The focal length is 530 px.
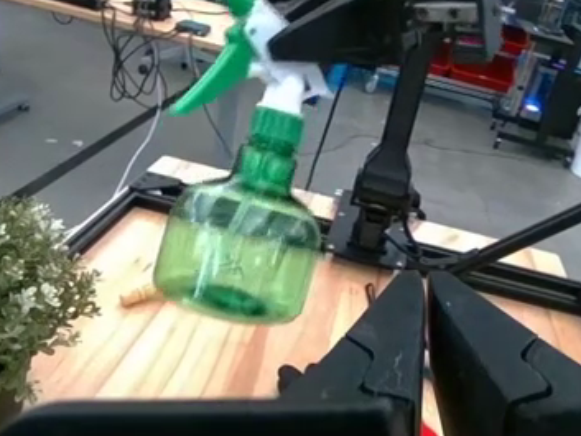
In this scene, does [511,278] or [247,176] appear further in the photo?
[511,278]

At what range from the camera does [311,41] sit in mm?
296

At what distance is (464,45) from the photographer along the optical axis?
0.971 ft

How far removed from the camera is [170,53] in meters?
4.097

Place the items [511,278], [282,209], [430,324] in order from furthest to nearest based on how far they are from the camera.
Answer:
[511,278] → [282,209] → [430,324]

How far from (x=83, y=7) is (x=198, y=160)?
996 mm

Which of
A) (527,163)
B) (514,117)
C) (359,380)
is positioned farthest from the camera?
(514,117)

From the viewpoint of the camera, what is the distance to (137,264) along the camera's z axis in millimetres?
747

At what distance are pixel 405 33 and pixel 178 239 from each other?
17.8cm

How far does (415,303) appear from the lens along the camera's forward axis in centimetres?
8.6

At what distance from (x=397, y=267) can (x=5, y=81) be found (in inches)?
131.36

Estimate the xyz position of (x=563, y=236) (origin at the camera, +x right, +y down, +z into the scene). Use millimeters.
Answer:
(1591, 108, 2905)

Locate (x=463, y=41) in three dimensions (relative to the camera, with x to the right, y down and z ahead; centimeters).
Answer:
(10.1, -10.3, 29.7)

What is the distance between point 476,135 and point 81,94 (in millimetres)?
2875

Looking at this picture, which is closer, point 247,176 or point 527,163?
point 247,176

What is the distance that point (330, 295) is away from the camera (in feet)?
2.453

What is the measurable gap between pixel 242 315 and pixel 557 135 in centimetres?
438.3

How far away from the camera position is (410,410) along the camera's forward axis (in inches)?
2.35

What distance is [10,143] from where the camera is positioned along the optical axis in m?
2.822

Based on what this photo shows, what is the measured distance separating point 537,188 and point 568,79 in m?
0.994

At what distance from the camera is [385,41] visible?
311mm

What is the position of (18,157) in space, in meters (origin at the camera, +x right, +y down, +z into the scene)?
(-1.256, -0.288, 2.725)
